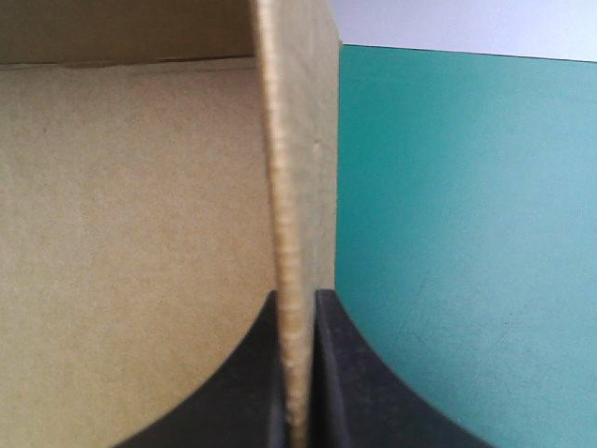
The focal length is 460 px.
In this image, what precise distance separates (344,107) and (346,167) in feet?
0.309

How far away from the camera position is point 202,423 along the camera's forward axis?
0.066 metres

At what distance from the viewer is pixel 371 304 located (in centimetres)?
47.4

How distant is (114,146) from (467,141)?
1.369 feet

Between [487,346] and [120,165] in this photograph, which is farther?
[487,346]

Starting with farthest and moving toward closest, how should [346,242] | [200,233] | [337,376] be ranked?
[346,242] > [200,233] > [337,376]

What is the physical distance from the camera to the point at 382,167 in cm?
54.1

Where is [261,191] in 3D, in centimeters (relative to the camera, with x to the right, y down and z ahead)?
(-1.6, -1.4, 19.5)

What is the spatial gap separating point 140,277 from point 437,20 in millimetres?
566

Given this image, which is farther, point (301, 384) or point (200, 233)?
point (200, 233)

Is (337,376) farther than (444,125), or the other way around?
(444,125)

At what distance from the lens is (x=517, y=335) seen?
41.9cm

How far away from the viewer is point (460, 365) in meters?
0.424

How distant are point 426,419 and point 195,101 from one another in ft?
0.535

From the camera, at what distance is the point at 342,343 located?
3.63 inches

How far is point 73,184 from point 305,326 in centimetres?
16.4

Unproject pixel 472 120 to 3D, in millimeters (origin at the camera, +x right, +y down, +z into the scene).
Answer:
(199, -118, 528)

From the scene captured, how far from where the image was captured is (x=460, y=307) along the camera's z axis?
445mm

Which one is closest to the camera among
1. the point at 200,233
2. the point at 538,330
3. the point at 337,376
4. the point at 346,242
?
the point at 337,376

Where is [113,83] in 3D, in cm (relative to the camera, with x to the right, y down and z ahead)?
(-8.2, -6.2, 20.4)

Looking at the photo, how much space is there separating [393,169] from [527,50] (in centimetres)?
21.9

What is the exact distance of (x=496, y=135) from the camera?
51.0 centimetres

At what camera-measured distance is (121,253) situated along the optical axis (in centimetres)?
21.3
